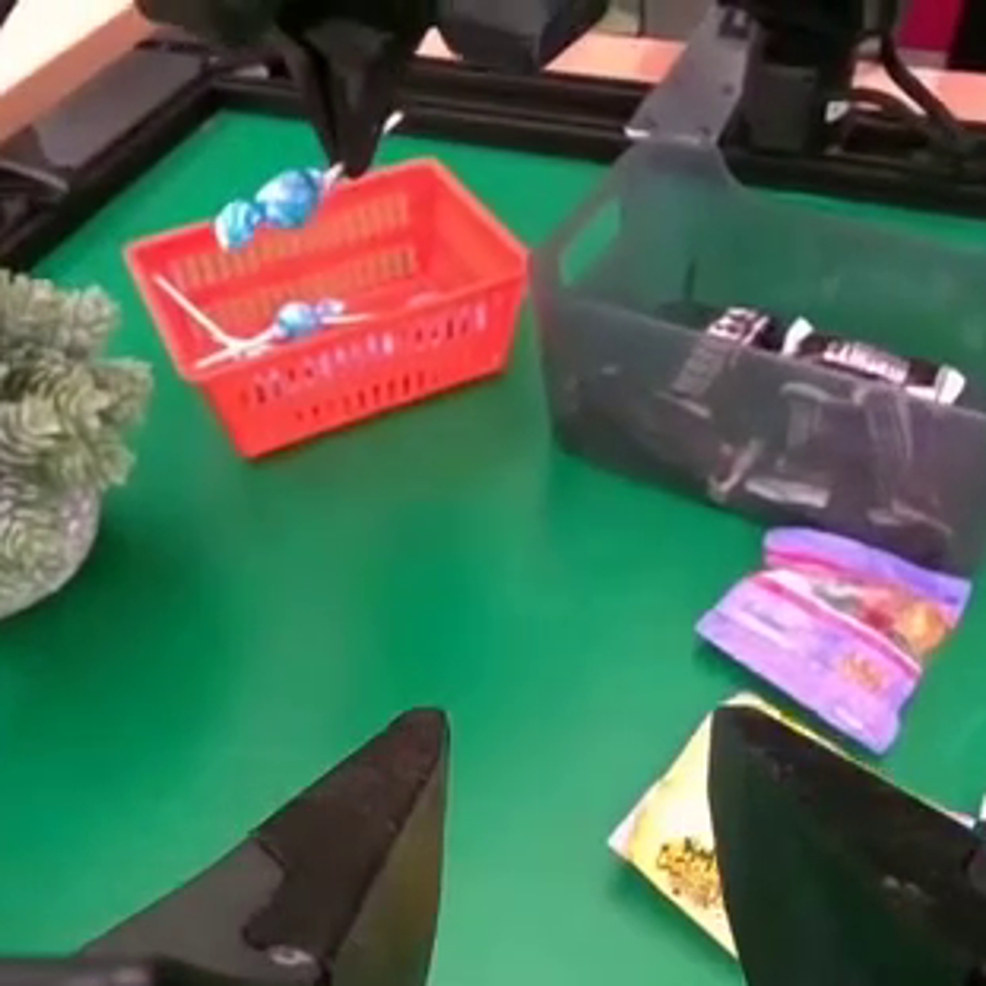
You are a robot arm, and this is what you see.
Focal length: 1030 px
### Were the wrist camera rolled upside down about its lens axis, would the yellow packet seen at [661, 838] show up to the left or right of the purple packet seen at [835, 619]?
right

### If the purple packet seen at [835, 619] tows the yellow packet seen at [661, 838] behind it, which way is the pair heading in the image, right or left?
right

